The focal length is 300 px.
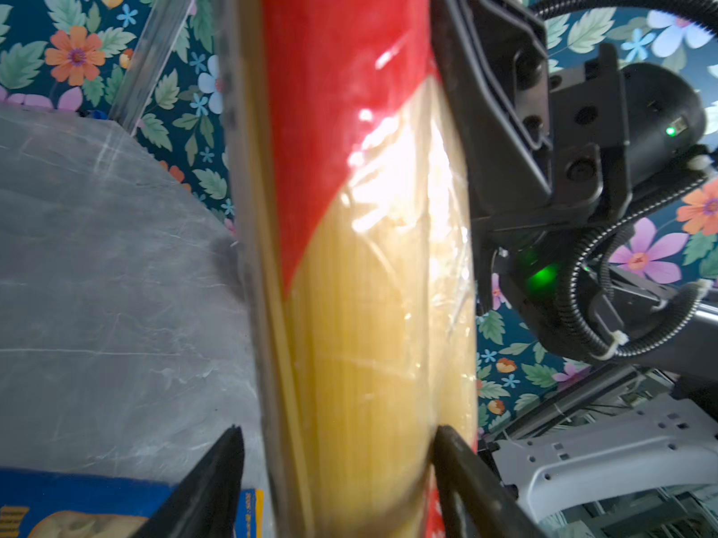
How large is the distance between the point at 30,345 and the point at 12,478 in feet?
0.390

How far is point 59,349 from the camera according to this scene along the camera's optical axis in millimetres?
246

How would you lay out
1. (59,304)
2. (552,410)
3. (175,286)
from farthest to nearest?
(552,410) → (175,286) → (59,304)

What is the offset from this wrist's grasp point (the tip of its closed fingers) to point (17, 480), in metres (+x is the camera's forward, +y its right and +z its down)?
(0.067, -0.192, 0.063)

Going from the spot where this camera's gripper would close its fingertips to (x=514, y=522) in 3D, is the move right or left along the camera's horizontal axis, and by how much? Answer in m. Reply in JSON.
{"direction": "right", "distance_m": 0.037}

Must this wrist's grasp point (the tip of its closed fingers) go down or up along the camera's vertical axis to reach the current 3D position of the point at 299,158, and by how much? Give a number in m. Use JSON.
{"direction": "up", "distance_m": 0.070}

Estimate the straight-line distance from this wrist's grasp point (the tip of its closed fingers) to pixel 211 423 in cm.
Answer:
27.3

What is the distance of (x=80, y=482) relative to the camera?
0.182 metres

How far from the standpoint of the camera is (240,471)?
72 mm

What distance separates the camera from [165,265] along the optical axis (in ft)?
1.289

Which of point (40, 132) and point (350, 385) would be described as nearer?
point (350, 385)

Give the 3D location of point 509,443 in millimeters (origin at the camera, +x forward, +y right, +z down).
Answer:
(353, 171, 187)

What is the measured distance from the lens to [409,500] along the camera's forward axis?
76 millimetres

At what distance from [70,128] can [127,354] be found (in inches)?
15.04

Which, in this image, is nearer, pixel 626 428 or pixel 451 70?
pixel 451 70

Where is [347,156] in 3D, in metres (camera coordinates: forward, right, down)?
(0.054, -0.002, -0.019)

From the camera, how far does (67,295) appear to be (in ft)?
0.916

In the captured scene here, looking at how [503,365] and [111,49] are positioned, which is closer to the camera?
[111,49]

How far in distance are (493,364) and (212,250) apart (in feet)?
1.939

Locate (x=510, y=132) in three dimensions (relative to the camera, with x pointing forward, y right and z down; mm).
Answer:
(87, 42, -36)

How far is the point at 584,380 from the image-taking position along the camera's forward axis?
0.623 meters

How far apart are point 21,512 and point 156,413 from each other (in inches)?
4.70

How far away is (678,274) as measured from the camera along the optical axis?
22.22 inches

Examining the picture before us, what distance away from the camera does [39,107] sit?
0.433 metres

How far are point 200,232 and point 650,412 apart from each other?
61.1 cm

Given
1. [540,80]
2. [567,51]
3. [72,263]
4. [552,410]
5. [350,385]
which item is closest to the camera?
[350,385]

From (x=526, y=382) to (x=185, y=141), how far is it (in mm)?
843
